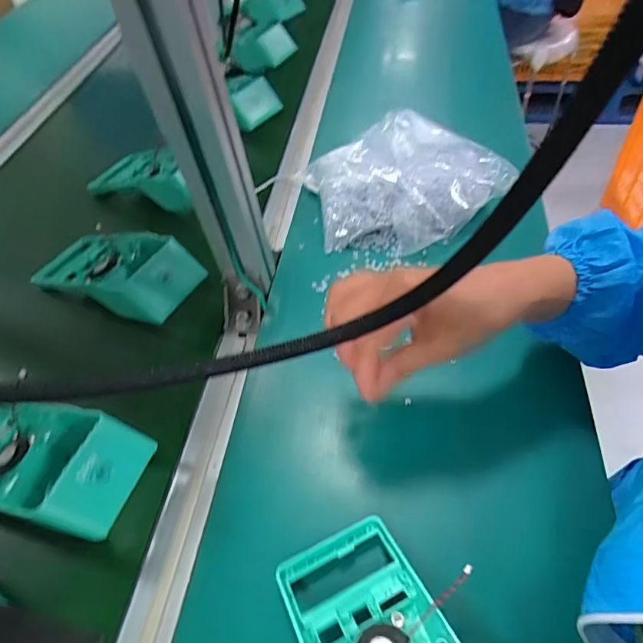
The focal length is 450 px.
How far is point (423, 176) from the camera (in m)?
0.491
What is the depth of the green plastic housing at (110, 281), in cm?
45.3
